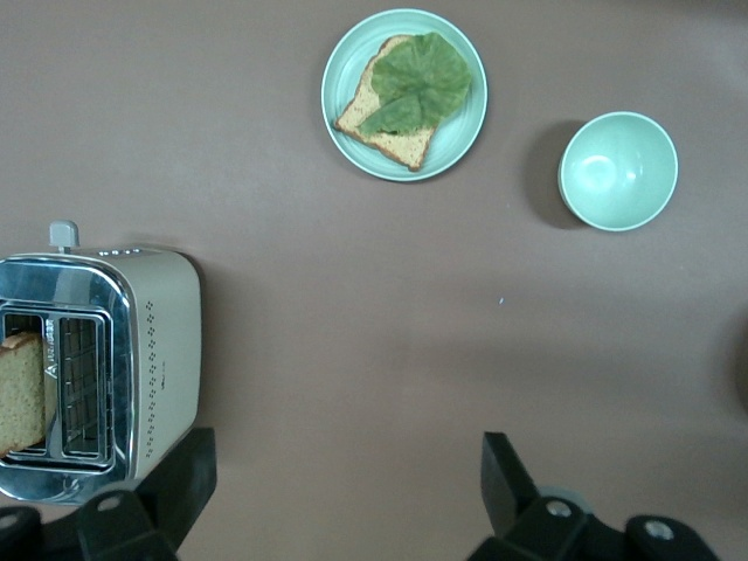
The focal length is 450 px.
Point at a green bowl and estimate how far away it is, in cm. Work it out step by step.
Position in the image: (618, 171)
Opposite edges: (618, 111), (618, 231)
Size in the image = 231 − 111 = 120 px
True size ≈ 13.8 cm
Depth = focal length × true size ÷ size in the image = 450 × 13.8 ÷ 120 = 51.8 cm
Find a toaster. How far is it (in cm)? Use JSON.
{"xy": [106, 362], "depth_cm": 43.5}
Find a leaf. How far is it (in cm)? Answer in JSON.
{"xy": [406, 94], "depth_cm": 53.2}
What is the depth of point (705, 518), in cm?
62.0
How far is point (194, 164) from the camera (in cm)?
57.8
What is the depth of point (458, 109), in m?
0.554
